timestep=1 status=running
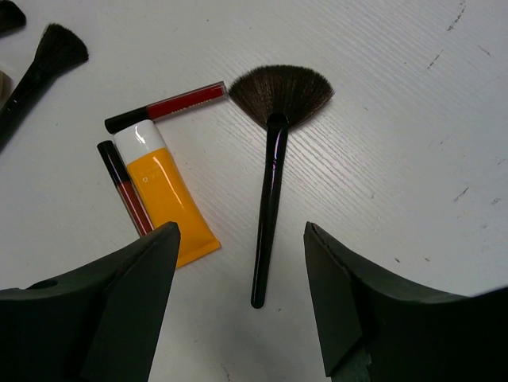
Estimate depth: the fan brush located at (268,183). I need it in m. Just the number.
0.239
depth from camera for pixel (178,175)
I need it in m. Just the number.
0.248
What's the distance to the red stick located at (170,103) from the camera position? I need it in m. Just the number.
0.251
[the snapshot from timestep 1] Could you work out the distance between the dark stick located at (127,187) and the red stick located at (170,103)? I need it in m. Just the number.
0.076
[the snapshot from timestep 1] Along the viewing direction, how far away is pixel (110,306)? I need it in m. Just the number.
0.081
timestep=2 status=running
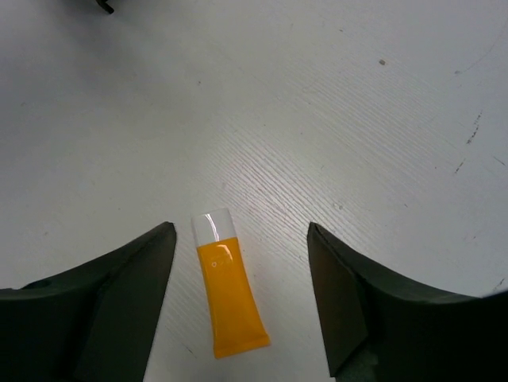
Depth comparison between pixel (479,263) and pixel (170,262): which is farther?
pixel (479,263)
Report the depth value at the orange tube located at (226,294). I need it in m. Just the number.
0.249
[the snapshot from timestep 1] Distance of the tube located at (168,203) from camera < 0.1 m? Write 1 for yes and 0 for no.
0
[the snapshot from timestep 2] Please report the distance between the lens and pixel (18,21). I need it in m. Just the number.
0.350
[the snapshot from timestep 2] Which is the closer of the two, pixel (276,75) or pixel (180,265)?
pixel (180,265)
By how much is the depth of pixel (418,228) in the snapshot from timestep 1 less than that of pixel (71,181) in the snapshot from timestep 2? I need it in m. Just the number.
0.063
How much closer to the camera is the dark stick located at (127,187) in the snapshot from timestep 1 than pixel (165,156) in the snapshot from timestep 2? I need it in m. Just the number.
0.050
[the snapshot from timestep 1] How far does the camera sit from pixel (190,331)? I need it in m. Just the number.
0.252
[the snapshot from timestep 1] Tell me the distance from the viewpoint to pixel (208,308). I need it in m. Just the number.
0.251
